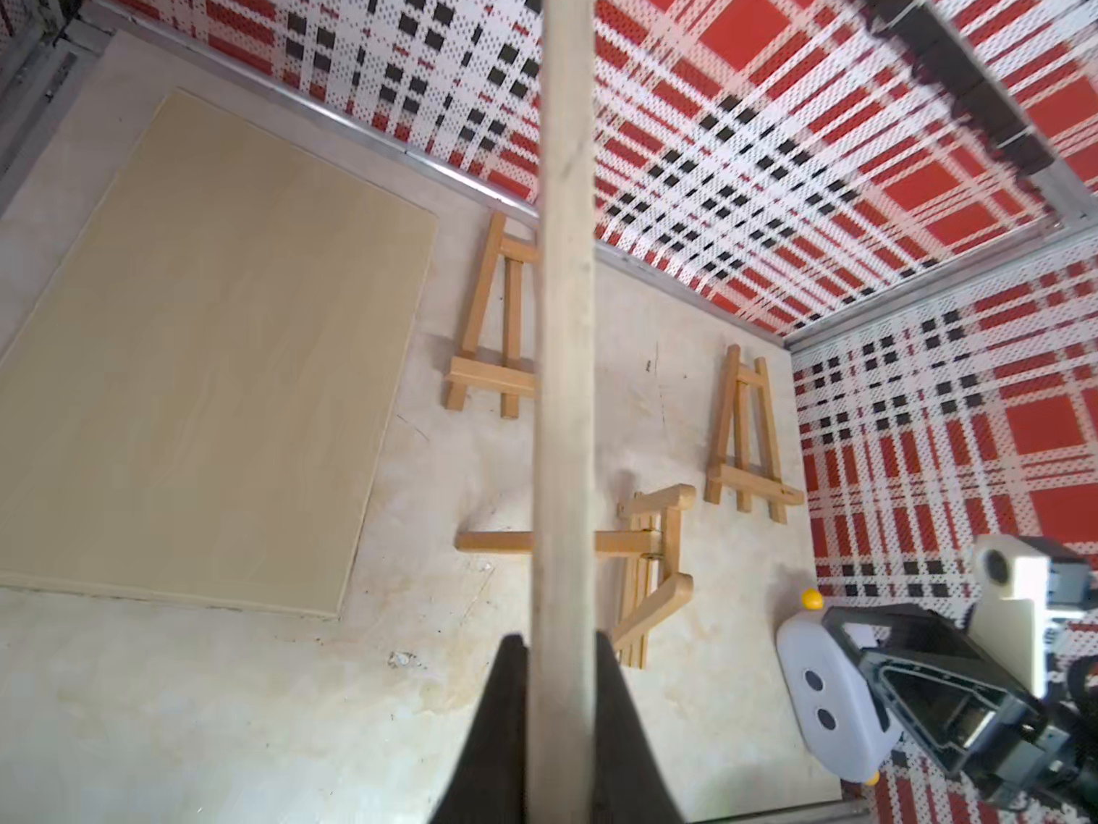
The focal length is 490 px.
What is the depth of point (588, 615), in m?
0.065
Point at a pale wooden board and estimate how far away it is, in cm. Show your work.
Location: (161, 457)
Edges: (104, 593), (320, 161)
Apparent size = sqrt((320 - 104)**2 + (593 - 161)**2) = 483 px
Actual size ~ 45.7 cm
Depth = focal length * actual size / apparent size = 490 * 45.7 / 483 = 46.4 cm
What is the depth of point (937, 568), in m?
0.739
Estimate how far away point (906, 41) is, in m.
0.477
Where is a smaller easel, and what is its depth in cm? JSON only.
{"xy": [744, 379], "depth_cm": 85.3}
